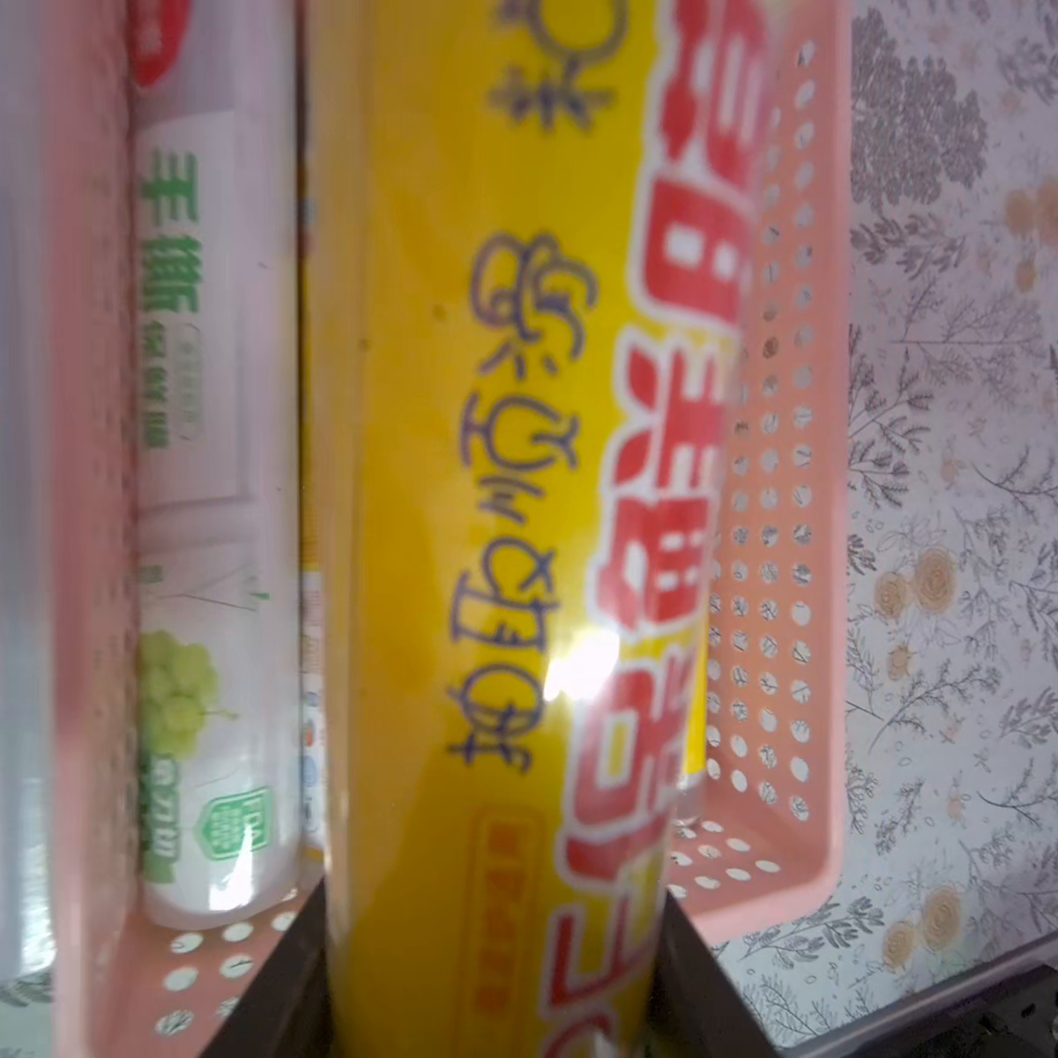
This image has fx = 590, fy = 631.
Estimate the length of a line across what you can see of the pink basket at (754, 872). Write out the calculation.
Actual size ≈ 28.3 cm
Opposite edges: (746, 932), (849, 150)
Size in pixels = √((849 − 746)² + (932 − 150)²) = 789 px
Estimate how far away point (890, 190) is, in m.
0.347
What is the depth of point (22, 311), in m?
0.161
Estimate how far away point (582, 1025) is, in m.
0.063
